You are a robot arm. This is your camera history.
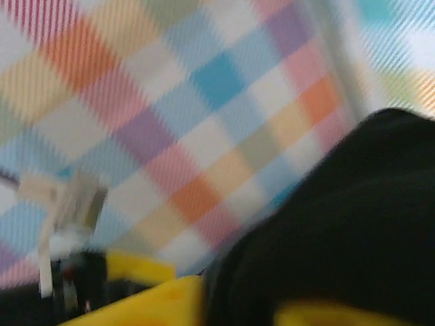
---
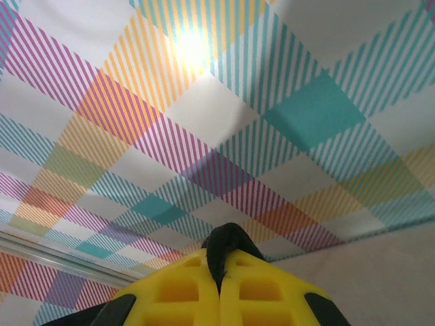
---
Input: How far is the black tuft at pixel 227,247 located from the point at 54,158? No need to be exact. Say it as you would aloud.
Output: forty-five centimetres
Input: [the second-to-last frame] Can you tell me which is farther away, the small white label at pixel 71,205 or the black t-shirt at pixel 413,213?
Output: the small white label
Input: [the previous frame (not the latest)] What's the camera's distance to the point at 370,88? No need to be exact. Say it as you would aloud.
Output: seventy-three centimetres
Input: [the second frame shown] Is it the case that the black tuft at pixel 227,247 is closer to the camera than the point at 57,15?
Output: yes
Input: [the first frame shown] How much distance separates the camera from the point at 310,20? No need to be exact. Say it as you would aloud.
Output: sixty-nine centimetres
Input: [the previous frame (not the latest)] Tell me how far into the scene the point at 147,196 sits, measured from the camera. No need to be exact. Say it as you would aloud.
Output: seventy centimetres
